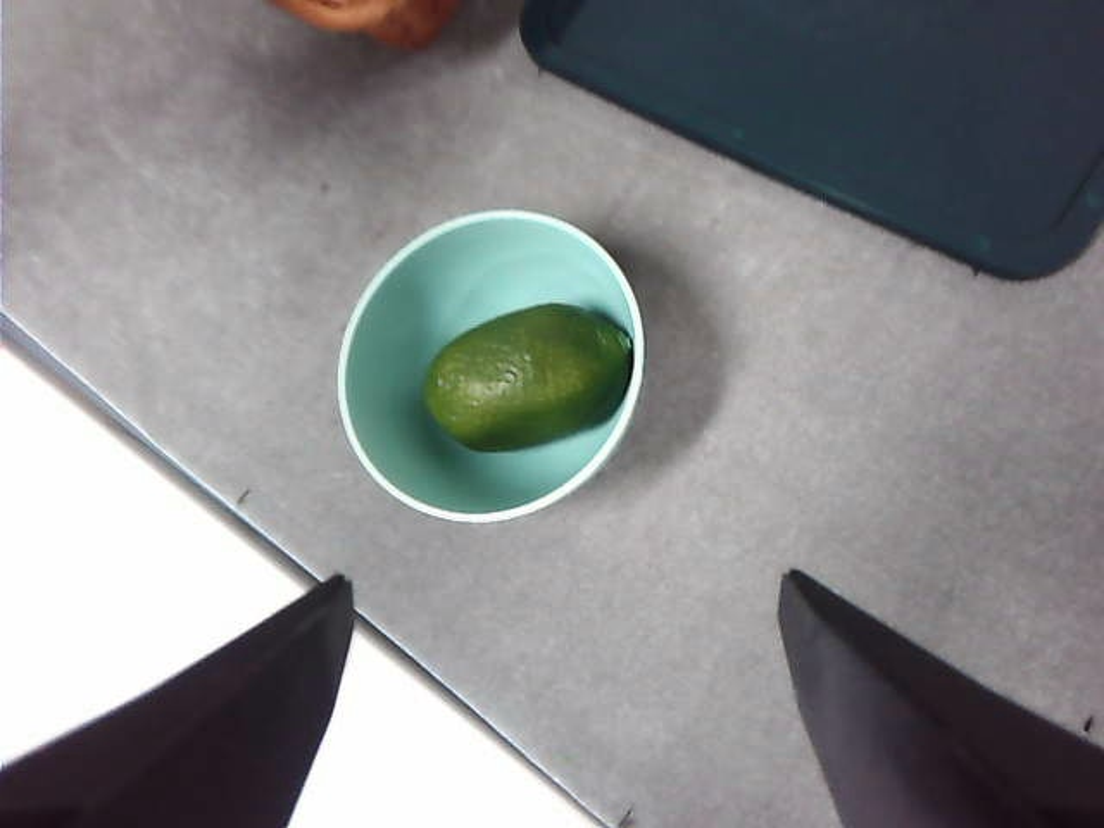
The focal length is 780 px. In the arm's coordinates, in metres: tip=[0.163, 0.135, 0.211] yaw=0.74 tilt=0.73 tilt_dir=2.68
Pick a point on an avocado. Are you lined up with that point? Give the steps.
Avocado: pixel (525, 376)
Going straight down, the gripper lands at: (718, 631)
Gap right in the image ≈ -0.059 m
Gap up in the image ≈ 0.089 m
Image right, in the arm's axes = (cos(yaw), sin(yaw)) = (cos(0.74), sin(0.74)) = (0.738, 0.674)
Image up, in the arm's axes = (-sin(yaw), cos(yaw)) = (-0.674, 0.738)
Move = gap right * image right + gap up * image up = -0.059 * (0.738, 0.674) + 0.089 * (-0.674, 0.738) = (-0.104, 0.026) m
New position = tip + move = (0.163, 0.135) + (-0.104, 0.026) = (0.059, 0.161) m
Length of the move = sqrt((-0.104)^2 + 0.026^2) = 0.107 m
Lined up (within 0.02 m)? 0.107 >= 0.02, so no
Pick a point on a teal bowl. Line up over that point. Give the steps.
Teal bowl: pixel (373, 433)
Going straight down, the gripper lands at: (718, 631)
Gap right in the image ≈ -0.119 m
Gap up in the image ≈ 0.071 m
Image right, in the arm's axes = (cos(yaw), sin(yaw)) = (cos(0.74), sin(0.74)) = (0.738, 0.674)
Image up, in the arm's axes = (-sin(yaw), cos(yaw)) = (-0.674, 0.738)
Move = gap right * image right + gap up * image up = -0.119 * (0.738, 0.674) + 0.071 * (-0.674, 0.738) = (-0.136, -0.028) m
New position = tip + move = (0.163, 0.135) + (-0.136, -0.028) = (0.027, 0.107) m
Length of the move = sqrt((-0.136)^2 + (-0.028)^2) = 0.139 m
Lined up before moving (within 0.02 m)? 0.139 >= 0.02, so no
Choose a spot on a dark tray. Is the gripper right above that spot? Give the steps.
Dark tray: pixel (861, 104)
Going straight down, the gripper lands at: (718, 631)
Gap right in the image ≈ 0.070 m
Gap up in the image ≈ 0.211 m
Image right, in the arm's axes = (cos(yaw), sin(yaw)) = (cos(0.74), sin(0.74)) = (0.738, 0.674)
Image up, in the arm's axes = (-sin(yaw), cos(yaw)) = (-0.674, 0.738)
Move = gap right * image right + gap up * image up = 0.070 * (0.738, 0.674) + 0.211 * (-0.674, 0.738) = (-0.091, 0.203) m
New position = tip + move = (0.163, 0.135) + (-0.091, 0.203) = (0.072, 0.338) m
Length of the move = sqrt((-0.091)^2 + 0.203^2) = 0.222 m
Lined up (within 0.02 m)? 0.222 >= 0.02, so no
